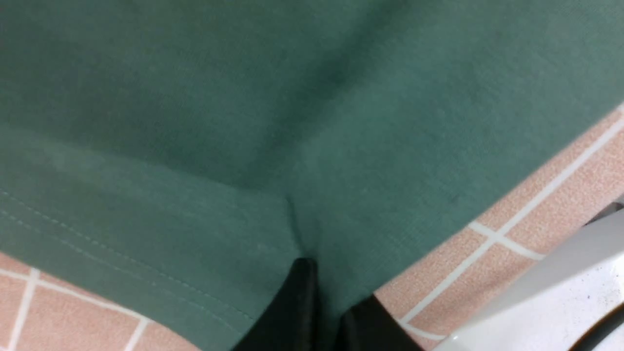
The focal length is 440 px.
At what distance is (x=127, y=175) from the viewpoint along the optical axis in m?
0.131

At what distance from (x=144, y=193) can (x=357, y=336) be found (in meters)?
0.083

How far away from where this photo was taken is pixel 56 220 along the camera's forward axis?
0.437ft

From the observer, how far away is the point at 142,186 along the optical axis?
0.434ft

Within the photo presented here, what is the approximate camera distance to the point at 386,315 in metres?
0.086

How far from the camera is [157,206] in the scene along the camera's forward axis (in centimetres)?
13.4

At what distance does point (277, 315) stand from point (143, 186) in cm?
6.9

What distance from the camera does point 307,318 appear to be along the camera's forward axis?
0.085 m

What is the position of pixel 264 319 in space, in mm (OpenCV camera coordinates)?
(-10, 26, 84)

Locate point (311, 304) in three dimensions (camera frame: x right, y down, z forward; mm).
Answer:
(-1, 26, 91)

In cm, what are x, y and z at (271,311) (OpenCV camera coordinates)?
(-0.8, 2.6, 8.7)

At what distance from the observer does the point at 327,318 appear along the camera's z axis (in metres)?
0.099

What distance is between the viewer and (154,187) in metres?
0.132

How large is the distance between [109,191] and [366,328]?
3.57 inches

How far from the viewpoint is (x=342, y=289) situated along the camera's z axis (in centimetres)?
9.6
